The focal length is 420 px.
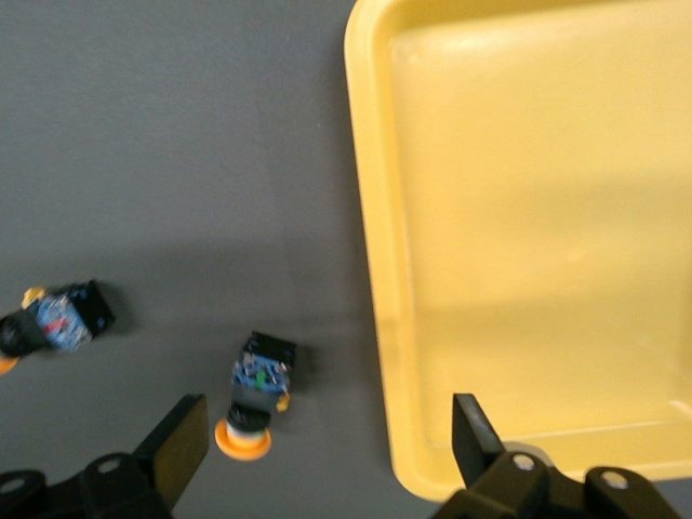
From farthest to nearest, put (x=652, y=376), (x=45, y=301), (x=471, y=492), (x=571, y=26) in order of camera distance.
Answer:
(x=652, y=376) > (x=45, y=301) > (x=571, y=26) > (x=471, y=492)

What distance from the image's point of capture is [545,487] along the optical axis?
0.320ft

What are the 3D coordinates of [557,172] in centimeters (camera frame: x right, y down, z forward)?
(12.7, -5.4, 25.3)

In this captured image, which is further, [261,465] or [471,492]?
[261,465]

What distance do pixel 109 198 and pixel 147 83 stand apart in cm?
7.5

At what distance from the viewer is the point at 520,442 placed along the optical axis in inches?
12.41

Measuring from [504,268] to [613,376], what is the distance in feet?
0.40

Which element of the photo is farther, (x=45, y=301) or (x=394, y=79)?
(x=45, y=301)

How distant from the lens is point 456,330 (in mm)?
288

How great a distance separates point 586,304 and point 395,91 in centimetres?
18.9

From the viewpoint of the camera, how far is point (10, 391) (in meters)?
0.31

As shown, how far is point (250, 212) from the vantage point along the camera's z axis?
265 millimetres

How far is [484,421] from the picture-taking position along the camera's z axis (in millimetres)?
127

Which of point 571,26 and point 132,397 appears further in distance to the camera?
point 132,397

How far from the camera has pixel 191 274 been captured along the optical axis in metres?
0.28

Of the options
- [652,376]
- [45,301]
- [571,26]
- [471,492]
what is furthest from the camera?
[652,376]

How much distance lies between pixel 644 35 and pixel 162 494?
12.18 inches

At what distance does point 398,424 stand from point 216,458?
0.15m

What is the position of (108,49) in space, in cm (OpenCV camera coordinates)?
(-13.7, -12.1, 23.6)

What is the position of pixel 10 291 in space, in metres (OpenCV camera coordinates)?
(-0.232, 0.021, 0.284)

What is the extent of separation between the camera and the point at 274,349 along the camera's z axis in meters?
0.28

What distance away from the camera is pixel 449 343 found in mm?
291

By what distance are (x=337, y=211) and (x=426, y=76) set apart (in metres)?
0.09
